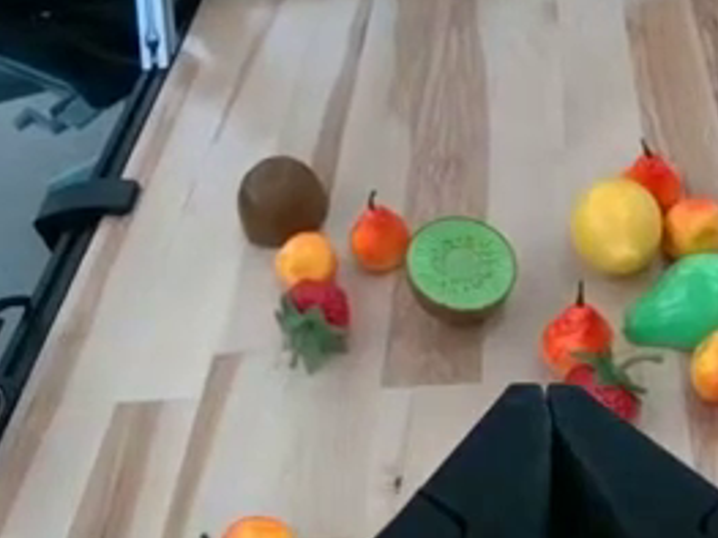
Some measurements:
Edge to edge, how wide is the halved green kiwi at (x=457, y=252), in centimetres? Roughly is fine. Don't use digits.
five centimetres
